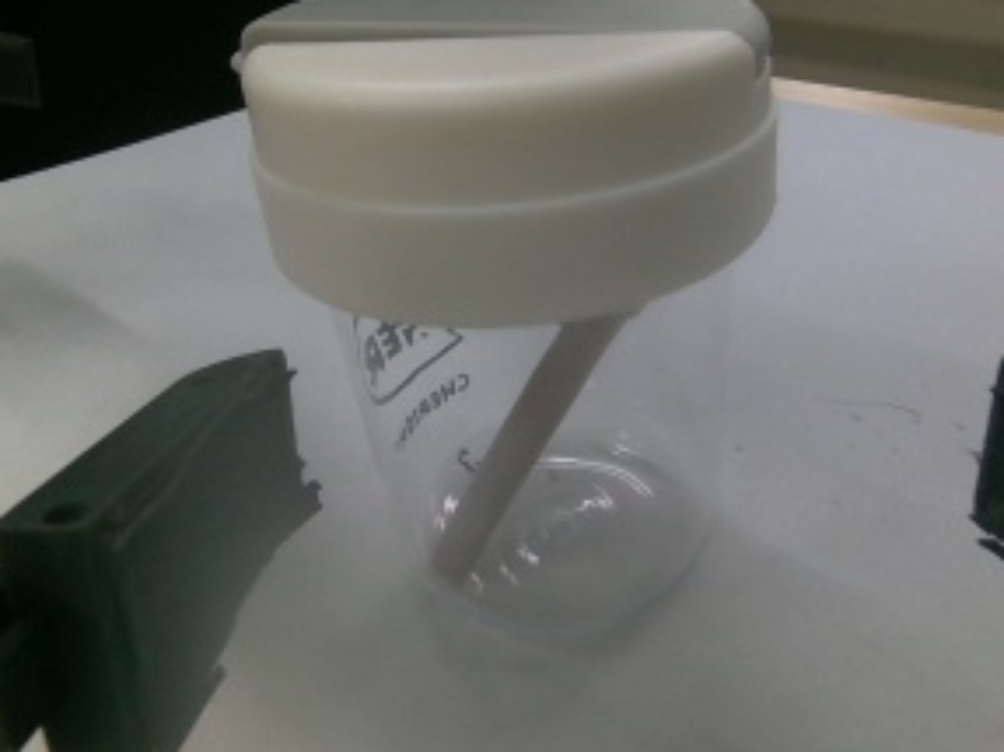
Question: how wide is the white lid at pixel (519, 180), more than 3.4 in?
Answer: Nope.

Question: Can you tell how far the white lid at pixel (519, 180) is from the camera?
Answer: Around 8.9 cm.

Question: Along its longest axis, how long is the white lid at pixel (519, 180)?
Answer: Around 7.1 cm.

